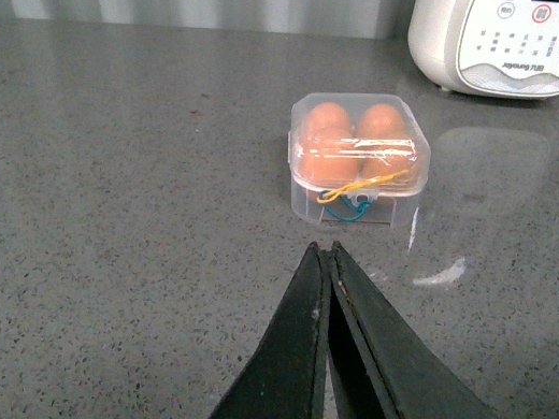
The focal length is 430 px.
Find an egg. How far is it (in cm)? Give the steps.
Pixel: (382, 120)
Edge pixels: (355, 129), (400, 114)
Size in the image = √((400 − 355)² + (129 − 114)²) = 47 px
Actual size ≈ 3.7 cm
Distance from the camera = focal length × actual size ÷ size in the image = 430 × 3.7 ÷ 47 = 33.9 cm
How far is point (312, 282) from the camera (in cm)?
8.2
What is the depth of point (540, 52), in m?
0.466
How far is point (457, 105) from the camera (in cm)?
51.2
